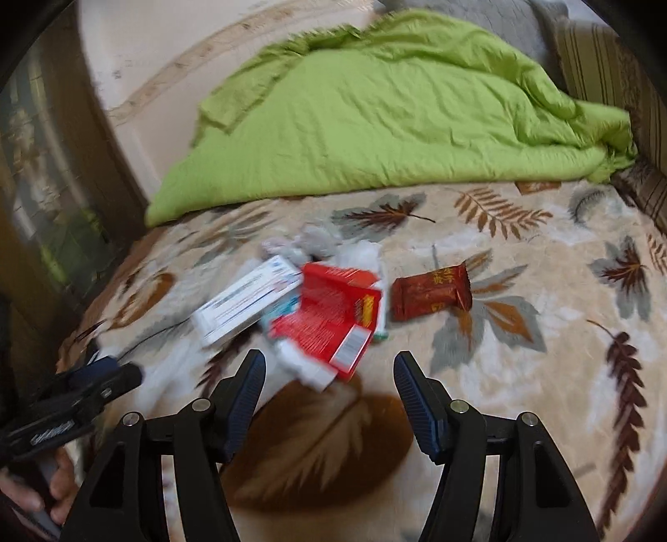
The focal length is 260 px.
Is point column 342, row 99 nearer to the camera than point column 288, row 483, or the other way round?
point column 288, row 483
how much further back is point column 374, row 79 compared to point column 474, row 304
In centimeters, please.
roughly 20.5 cm
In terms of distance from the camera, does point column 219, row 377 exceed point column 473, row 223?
no
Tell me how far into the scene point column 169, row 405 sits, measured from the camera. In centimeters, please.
roughly 19.9 cm
